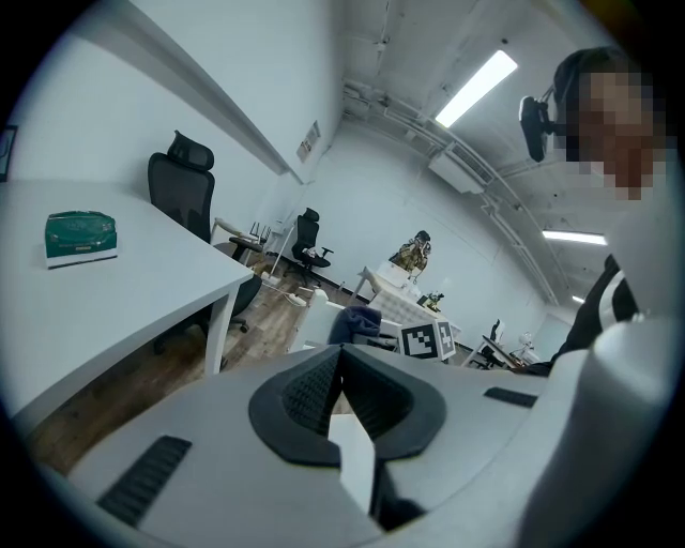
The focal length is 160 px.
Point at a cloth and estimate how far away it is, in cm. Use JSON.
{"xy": [355, 320], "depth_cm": 33.9}
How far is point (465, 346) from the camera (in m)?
3.281
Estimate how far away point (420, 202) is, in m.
2.677
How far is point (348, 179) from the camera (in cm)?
261.7
